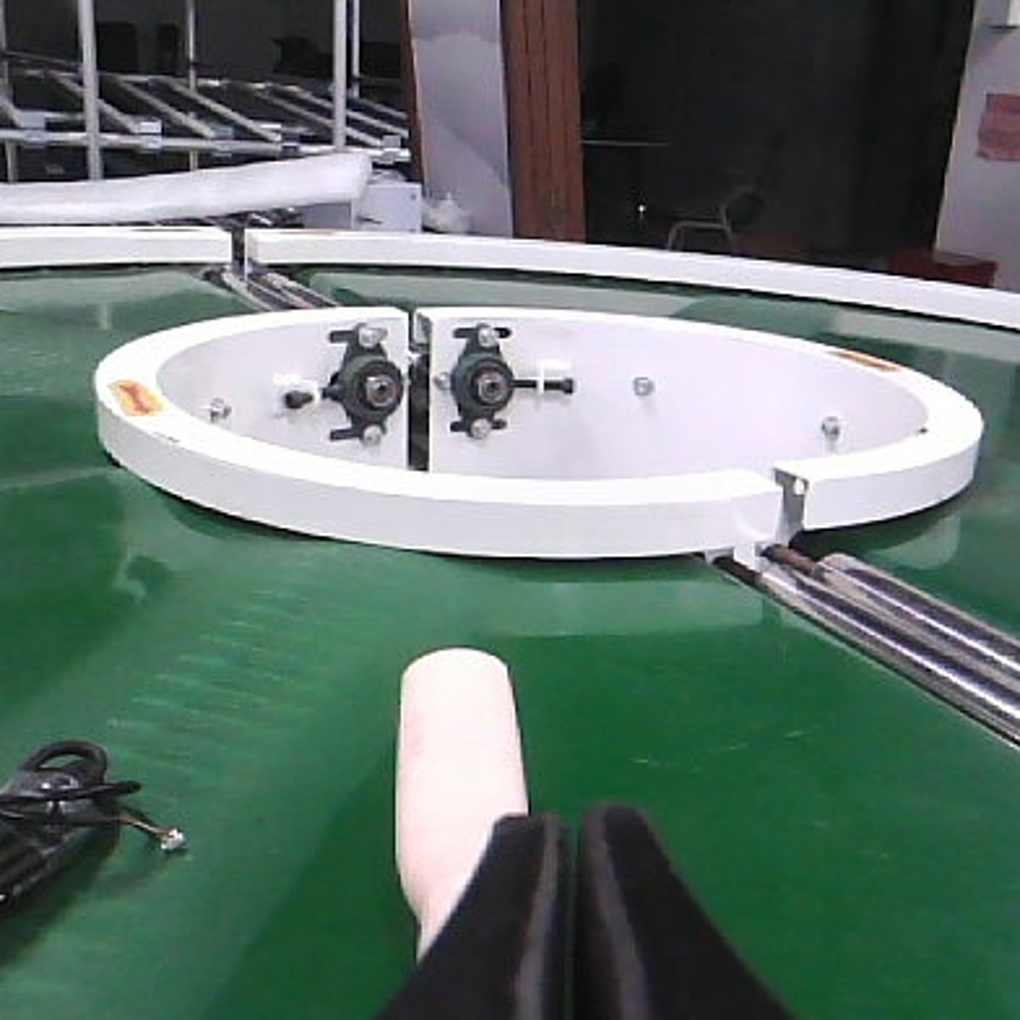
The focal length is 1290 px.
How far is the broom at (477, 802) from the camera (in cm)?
37.7
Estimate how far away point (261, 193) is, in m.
2.031
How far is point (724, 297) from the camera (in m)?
1.678
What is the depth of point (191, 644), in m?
0.584
